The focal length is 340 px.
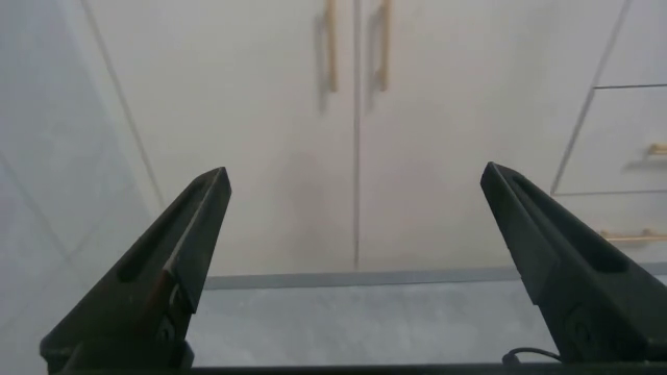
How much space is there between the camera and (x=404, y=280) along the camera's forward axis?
2.860 ft

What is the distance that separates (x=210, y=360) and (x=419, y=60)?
0.757 meters

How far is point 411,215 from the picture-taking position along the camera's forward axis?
2.355ft

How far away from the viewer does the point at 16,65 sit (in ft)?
1.419

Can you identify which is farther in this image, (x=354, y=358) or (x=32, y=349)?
(x=354, y=358)

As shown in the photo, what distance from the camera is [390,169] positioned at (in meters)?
0.654

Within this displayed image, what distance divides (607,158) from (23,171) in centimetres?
95.6

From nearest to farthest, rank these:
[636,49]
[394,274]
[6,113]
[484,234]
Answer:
[6,113] → [636,49] → [484,234] → [394,274]

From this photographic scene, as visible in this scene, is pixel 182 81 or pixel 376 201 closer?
pixel 182 81

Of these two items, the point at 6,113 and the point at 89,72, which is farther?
the point at 89,72

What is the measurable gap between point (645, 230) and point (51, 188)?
3.744ft

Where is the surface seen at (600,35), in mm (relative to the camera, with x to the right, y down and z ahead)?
(418, -243, 526)

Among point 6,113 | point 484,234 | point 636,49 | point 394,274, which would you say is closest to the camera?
point 6,113

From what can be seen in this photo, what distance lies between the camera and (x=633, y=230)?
0.754 metres

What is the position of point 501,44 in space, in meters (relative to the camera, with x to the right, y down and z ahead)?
(0.264, -0.230, 0.529)

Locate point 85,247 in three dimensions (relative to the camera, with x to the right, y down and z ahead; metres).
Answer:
(-0.396, 0.090, 0.538)

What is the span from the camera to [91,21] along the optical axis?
50.4cm

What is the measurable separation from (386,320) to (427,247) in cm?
20.9

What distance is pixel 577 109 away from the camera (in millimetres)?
593

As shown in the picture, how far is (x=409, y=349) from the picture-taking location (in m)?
0.767

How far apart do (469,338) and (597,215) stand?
1.278 ft

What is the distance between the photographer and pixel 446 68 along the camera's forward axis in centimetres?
54.9

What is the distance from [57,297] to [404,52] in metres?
0.635
